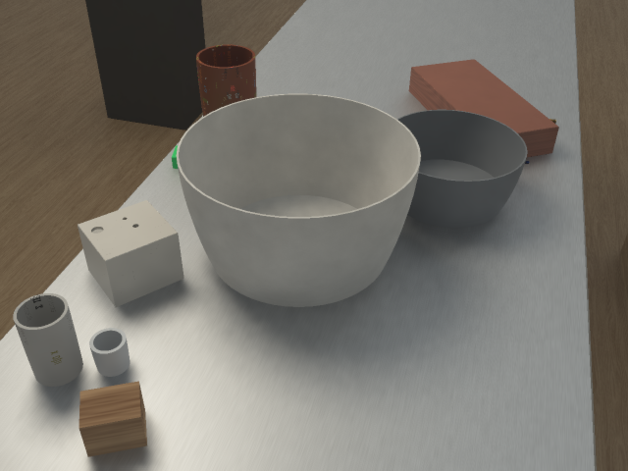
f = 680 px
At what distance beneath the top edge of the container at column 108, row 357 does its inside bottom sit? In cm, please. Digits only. 2
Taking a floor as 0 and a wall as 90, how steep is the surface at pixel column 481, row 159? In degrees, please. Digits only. 74
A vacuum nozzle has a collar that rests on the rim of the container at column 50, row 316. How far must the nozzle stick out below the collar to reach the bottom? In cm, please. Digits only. 6
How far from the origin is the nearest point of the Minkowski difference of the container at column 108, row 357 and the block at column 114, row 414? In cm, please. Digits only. 4
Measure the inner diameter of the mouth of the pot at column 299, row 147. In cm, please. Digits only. 23
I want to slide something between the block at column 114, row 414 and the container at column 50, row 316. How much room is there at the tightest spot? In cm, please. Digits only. 5
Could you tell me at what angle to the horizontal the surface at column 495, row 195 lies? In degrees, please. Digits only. 81
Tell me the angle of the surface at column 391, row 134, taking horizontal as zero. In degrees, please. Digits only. 86
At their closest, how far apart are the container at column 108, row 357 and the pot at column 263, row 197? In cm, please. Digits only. 11
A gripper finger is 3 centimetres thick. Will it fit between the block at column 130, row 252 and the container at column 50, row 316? Yep
